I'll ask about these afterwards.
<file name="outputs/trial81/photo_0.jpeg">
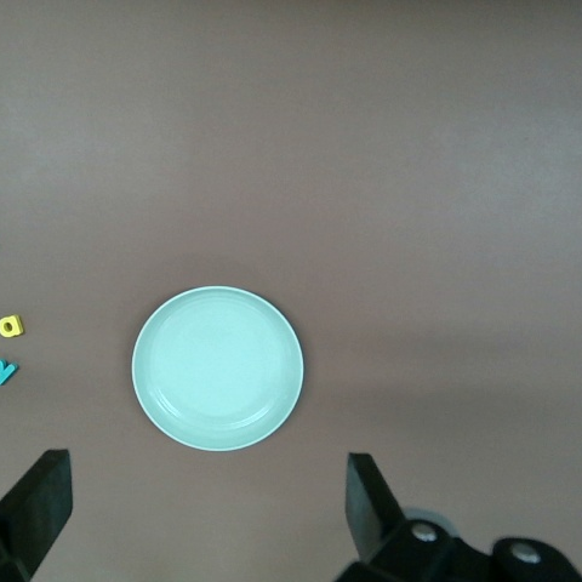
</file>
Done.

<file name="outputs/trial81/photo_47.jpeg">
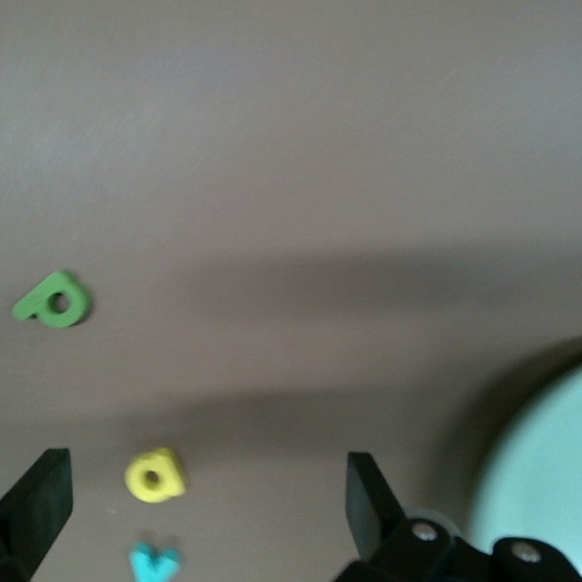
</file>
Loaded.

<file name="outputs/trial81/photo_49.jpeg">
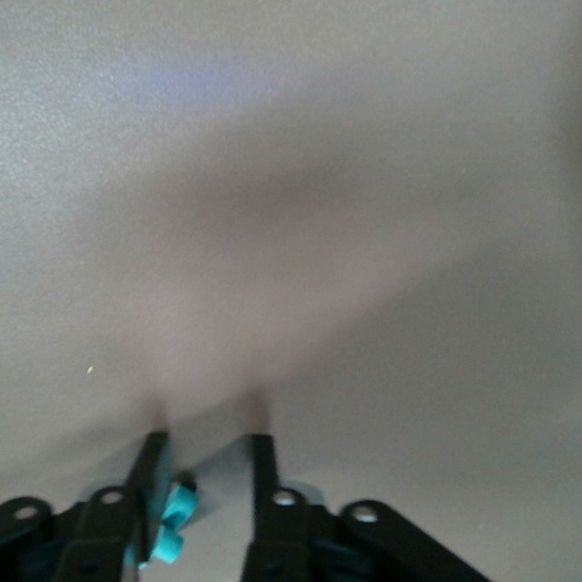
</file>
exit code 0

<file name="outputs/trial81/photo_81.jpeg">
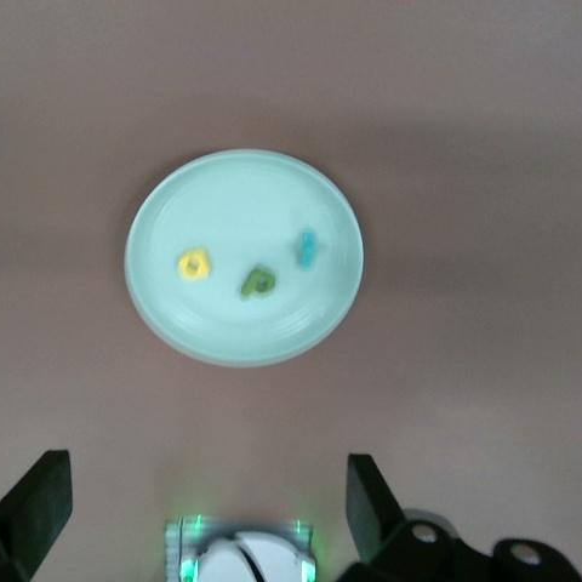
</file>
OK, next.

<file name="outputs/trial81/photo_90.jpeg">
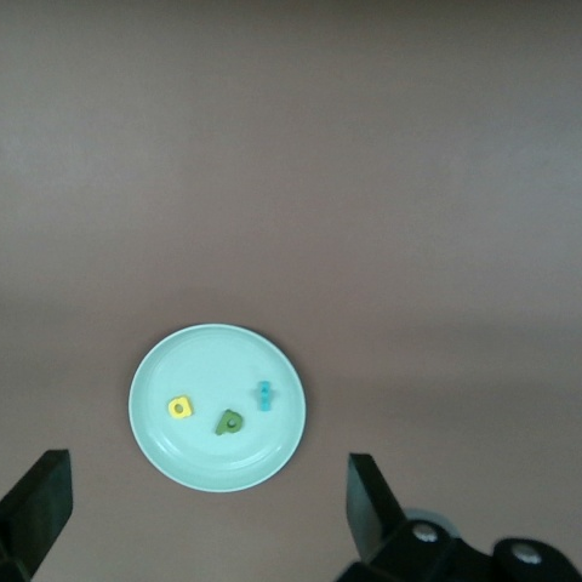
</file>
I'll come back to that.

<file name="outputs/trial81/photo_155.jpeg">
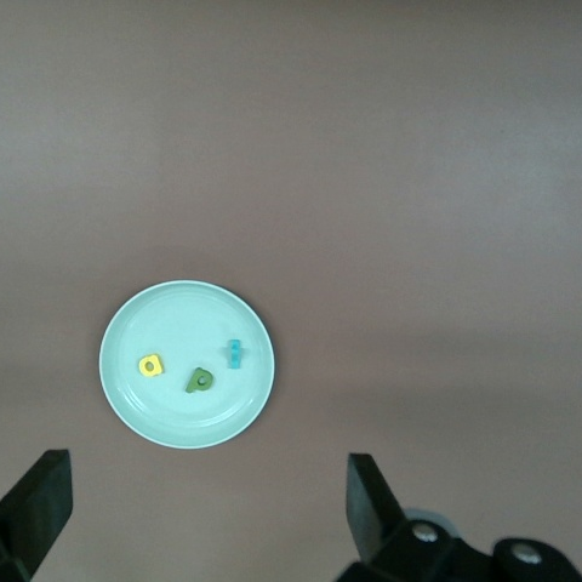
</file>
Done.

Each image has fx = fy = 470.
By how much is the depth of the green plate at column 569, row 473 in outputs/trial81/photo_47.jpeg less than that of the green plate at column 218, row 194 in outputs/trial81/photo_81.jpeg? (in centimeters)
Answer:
15.0
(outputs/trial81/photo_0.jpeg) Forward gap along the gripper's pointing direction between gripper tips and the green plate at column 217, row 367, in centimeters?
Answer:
39.3
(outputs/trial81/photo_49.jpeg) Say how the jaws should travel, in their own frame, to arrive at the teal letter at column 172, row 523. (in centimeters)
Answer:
1.3 to the left, 1.6 down and 1.0 back
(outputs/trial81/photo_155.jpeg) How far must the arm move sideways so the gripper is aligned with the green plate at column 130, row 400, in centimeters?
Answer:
12.1 to the left
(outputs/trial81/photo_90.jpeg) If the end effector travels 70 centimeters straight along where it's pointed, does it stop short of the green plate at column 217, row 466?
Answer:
No.
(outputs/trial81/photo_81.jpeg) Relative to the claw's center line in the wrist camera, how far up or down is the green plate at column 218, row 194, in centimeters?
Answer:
11.4 up
